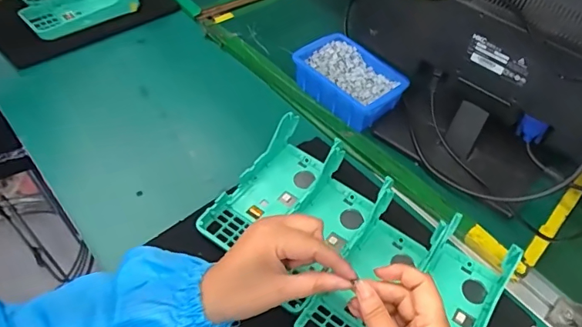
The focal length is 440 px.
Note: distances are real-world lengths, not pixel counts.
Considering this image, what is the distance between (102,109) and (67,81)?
6.8 cm

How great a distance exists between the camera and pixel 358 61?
24.37 inches

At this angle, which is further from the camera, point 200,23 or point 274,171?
point 200,23

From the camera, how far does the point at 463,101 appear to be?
51.8 centimetres

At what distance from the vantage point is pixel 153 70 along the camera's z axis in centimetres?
69.0

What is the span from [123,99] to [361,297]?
0.463m

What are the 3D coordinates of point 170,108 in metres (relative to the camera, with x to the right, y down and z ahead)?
(-0.168, -0.083, 0.670)

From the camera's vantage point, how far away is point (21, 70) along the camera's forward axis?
0.698 m

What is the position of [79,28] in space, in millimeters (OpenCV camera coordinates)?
(-325, -215, 742)

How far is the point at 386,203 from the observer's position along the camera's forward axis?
48.7 cm

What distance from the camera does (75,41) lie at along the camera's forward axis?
2.382 ft

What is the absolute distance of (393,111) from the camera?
59.9 centimetres

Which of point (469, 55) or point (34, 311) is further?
point (469, 55)

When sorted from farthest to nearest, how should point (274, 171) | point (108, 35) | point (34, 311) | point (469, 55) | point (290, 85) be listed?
point (108, 35) > point (290, 85) > point (274, 171) > point (469, 55) > point (34, 311)

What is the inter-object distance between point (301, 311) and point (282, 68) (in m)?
0.377

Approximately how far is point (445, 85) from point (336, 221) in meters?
0.219

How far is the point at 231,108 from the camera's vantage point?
66.0 centimetres

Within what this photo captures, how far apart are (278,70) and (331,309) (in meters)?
0.368

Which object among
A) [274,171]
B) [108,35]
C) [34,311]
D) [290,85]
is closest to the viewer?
[34,311]

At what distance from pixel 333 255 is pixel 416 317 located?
8.4 cm

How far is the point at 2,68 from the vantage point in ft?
2.310

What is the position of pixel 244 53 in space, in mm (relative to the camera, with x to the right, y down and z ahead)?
(-68, -173, 692)

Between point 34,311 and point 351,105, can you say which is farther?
point 351,105
